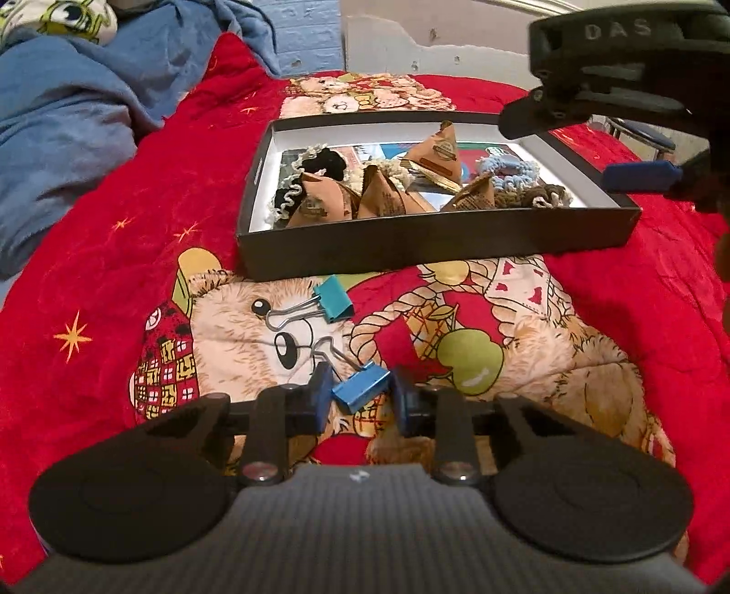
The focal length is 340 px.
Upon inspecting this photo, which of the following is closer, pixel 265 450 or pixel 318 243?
pixel 265 450

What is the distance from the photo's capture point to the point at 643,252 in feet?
0.750

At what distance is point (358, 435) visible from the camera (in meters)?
0.146

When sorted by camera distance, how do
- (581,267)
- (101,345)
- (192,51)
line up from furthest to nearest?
(192,51), (581,267), (101,345)

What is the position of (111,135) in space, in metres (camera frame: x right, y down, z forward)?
(-0.338, -0.210, 0.332)

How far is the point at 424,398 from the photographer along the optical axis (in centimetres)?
10.4

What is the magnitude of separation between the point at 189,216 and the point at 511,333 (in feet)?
0.877

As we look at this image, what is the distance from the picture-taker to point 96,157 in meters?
0.314

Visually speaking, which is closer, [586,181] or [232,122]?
[586,181]

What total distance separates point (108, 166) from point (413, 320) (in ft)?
1.431

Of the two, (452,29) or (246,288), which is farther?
(452,29)

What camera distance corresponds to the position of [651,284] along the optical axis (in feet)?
0.666

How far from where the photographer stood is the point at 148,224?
0.257 metres

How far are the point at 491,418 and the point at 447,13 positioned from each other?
1.169 meters

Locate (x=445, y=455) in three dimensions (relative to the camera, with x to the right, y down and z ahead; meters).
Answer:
(0.018, 0.035, 0.066)

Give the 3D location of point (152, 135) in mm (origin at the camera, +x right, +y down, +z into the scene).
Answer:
(-334, -247, 430)

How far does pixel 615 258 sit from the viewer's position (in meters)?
0.225

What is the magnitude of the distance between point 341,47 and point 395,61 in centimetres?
17.6

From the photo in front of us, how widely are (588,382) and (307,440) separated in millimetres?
153

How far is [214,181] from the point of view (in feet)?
1.015

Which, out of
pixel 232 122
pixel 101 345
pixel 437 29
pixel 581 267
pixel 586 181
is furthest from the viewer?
pixel 437 29

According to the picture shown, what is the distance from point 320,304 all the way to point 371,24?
995 millimetres

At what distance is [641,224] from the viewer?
0.853 ft
